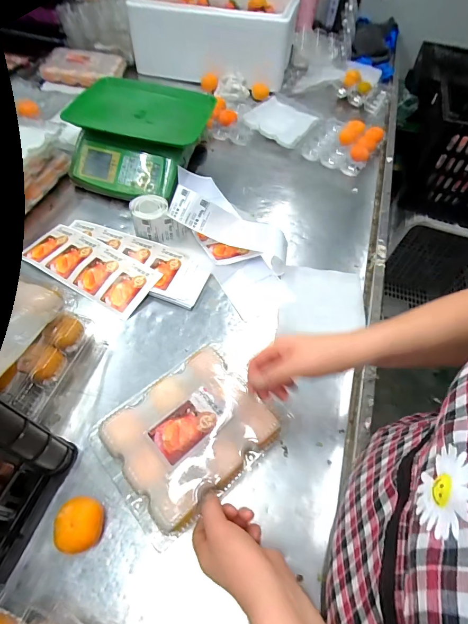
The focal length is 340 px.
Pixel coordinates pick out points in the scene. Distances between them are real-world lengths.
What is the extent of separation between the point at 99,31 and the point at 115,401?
1214 mm

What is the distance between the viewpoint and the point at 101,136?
0.714 meters

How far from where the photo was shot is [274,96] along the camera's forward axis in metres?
1.004

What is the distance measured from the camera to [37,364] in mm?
465

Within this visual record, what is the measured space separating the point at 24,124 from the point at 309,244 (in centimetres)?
64.7

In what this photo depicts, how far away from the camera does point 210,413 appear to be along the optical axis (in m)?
0.437

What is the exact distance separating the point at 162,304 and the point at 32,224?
36.7cm

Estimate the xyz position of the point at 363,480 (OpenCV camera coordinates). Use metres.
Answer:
(0.136, 0.176, 0.353)

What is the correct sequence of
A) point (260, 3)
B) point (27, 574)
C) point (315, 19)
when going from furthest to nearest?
1. point (315, 19)
2. point (260, 3)
3. point (27, 574)

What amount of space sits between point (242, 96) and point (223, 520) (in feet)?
3.614

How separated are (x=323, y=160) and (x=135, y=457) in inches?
32.19

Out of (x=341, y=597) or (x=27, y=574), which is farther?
(x=27, y=574)

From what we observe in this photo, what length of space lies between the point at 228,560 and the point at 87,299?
0.451 m

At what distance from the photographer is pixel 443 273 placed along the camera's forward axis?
1.614m

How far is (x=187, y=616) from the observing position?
0.368m

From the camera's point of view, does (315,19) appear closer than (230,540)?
No

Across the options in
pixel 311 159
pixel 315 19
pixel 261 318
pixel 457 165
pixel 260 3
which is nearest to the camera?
pixel 261 318

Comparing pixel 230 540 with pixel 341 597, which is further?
pixel 230 540

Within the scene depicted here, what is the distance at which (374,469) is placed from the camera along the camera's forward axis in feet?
1.139

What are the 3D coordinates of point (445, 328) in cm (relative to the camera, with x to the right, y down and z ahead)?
(22.4, 1.7, 35.8)

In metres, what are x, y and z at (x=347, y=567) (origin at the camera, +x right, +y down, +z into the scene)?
(0.103, 0.231, 0.306)

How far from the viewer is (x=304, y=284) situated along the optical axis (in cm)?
62.2

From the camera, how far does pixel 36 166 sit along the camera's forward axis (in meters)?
0.697
